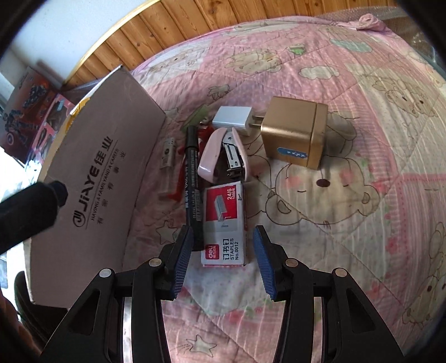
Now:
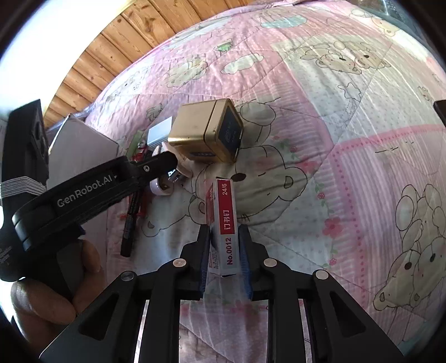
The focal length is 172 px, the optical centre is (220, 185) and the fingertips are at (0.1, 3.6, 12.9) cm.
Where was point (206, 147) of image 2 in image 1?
[305, 147]
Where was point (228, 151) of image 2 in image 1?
[322, 155]
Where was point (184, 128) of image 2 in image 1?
[284, 121]
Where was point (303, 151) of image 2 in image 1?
[378, 173]
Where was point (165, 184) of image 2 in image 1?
[229, 172]
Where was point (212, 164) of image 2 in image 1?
[296, 163]
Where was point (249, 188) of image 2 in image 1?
[333, 196]
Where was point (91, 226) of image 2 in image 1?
[116, 196]
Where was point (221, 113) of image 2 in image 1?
[325, 117]
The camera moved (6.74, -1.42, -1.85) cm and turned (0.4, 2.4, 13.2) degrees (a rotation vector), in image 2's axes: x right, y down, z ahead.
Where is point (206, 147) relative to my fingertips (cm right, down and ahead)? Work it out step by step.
Same point in image 1: (305, 147)
Lens distortion: too large to triangulate
Depth ~ 14.3 cm
Right of the camera = (x - centre x) * depth / focal length = (206 - 220) * 14.3 / 172 = -1.2 cm
Down from the camera = (y - centre y) * depth / focal length = (147 - 185) * 14.3 / 172 = -3.2 cm
Offset = (right, down, depth) - fingertips = (-1.2, -3.2, 14.3) - (0.1, 3.6, 12.9) = (-1.3, -6.8, 1.4) cm
Would closing now pinch that exact spot? no
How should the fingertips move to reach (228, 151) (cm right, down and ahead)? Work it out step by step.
Same point in image 1: (322, 155)
Lens distortion: too large to triangulate
Depth ~ 15.0 cm
Right of the camera = (x - centre x) * depth / focal length = (228 - 220) * 15.0 / 172 = 0.7 cm
Down from the camera = (y - centre y) * depth / focal length = (151 - 185) * 15.0 / 172 = -3.0 cm
Offset = (right, down, depth) - fingertips = (0.7, -3.0, 15.0) - (0.1, 3.6, 12.9) = (0.6, -6.6, 2.1) cm
Would closing now pinch that exact spot? no
